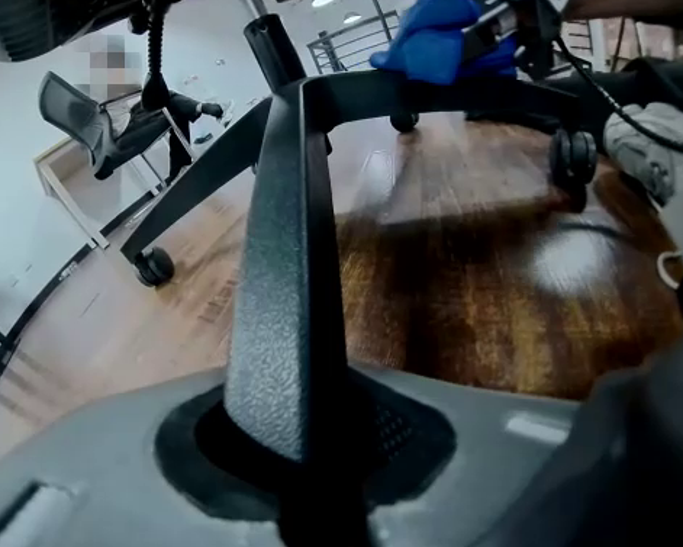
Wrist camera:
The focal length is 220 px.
Q1. Looking at this photo, what's the depth of the point at 464,293?
Options: 16 centimetres | 8 centimetres
A1. 16 centimetres

Q2. What's the camera depth reading for the point at 234,90?
Options: 455 centimetres | 226 centimetres
A2. 226 centimetres

Q3. Guess how far the point at 505,235 is from the lens.
Options: 8 centimetres | 18 centimetres | 5 centimetres | 12 centimetres
A3. 18 centimetres

Q4. Any idea how far the point at 253,373 is from the point at 461,393?
Options: 17 centimetres | 8 centimetres | 4 centimetres | 2 centimetres
A4. 8 centimetres

Q5. What's the distance to the point at 253,373 from the camera position?
Options: 8 centimetres | 4 centimetres
A5. 8 centimetres

Q6. What's the camera's distance to the point at 461,393?
Options: 7 centimetres | 4 centimetres | 31 centimetres | 15 centimetres
A6. 7 centimetres

Q7. Quick one: depth of the point at 392,388?
Options: 8 centimetres | 14 centimetres
A7. 8 centimetres

